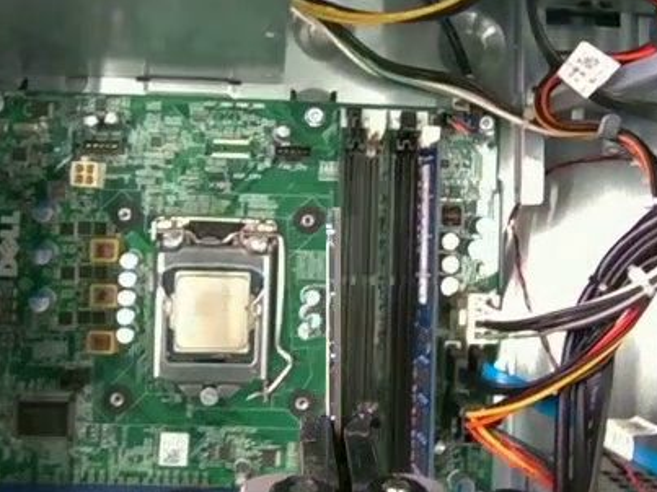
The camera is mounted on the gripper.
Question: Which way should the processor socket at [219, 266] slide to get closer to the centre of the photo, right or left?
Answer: right

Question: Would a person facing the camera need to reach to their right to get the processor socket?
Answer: yes

